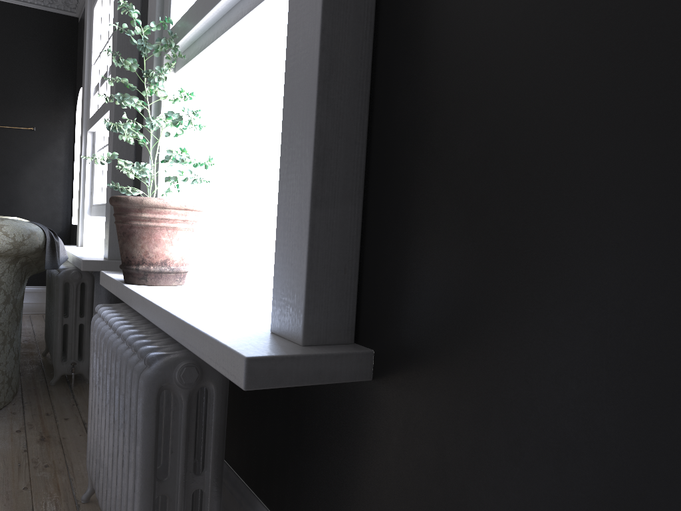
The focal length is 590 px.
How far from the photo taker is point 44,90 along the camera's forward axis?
6864 mm

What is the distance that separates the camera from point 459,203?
106cm

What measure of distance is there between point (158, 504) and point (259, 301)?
70cm

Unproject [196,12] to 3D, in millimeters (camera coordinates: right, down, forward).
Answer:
(-533, -942, 2185)

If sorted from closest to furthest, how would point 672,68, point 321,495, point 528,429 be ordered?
point 672,68, point 528,429, point 321,495

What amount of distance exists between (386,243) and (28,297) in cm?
682

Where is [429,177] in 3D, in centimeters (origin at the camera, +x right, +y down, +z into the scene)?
(17, -17, 114)

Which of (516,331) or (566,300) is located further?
(516,331)

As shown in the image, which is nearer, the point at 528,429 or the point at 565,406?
the point at 565,406

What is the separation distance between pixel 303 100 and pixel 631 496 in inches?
38.4

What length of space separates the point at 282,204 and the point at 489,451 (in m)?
0.72

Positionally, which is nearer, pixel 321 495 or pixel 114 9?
pixel 321 495

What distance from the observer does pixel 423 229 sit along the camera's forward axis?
1146 mm

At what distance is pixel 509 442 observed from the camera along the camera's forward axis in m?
0.94

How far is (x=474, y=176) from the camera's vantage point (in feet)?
3.37

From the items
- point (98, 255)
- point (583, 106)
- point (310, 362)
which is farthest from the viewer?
point (98, 255)

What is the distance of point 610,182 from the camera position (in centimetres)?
80

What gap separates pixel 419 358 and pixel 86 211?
462 centimetres

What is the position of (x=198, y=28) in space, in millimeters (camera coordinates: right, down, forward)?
(-536, -899, 2225)

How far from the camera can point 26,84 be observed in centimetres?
677

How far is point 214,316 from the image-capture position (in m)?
1.64

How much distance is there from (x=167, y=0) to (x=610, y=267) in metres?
2.42

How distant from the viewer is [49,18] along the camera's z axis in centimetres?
683
